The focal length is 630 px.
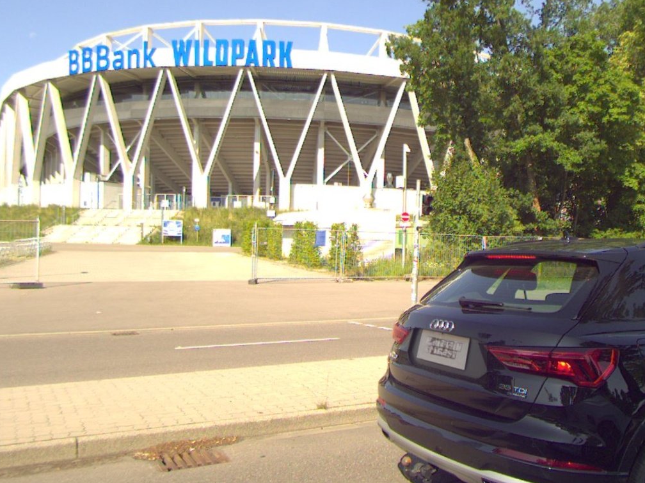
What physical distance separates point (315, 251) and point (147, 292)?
15.2m

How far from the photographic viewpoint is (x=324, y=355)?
875 cm

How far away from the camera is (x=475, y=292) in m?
3.58

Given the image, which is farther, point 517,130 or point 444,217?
point 517,130

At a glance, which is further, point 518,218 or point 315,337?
point 518,218

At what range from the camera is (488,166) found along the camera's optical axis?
32.7 meters

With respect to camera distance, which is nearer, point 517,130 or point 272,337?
point 272,337

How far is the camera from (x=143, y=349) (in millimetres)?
9703

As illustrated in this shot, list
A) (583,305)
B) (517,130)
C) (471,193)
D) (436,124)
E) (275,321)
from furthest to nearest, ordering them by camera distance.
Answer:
(436,124)
(517,130)
(471,193)
(275,321)
(583,305)

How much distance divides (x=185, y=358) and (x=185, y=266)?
20148 mm

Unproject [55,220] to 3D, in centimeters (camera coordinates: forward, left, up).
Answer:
(6900, 2797, 205)

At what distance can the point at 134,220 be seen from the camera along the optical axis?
6914 centimetres

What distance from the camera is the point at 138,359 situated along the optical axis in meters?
8.55

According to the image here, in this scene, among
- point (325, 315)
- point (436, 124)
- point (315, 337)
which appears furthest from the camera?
point (436, 124)

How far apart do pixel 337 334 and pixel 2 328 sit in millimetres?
6246

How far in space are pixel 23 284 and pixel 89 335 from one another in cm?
961

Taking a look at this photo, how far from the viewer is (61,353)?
30.1 feet

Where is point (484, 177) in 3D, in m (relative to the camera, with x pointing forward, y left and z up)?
(29.34, -7.69, 2.89)

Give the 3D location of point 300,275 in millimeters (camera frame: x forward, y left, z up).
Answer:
(25324, 854, -1308)

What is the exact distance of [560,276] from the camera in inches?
128

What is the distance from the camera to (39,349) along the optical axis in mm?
9833

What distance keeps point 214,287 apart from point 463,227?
1431 cm

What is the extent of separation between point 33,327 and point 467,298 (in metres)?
11.2
